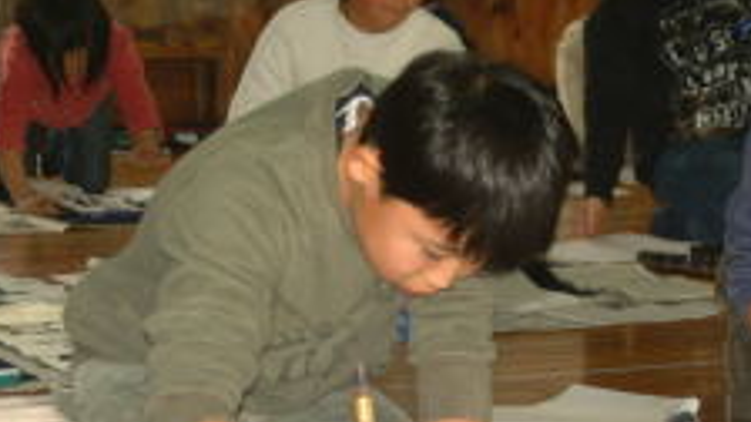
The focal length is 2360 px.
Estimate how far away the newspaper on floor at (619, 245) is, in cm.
509.8
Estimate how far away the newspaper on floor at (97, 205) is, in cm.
569.9
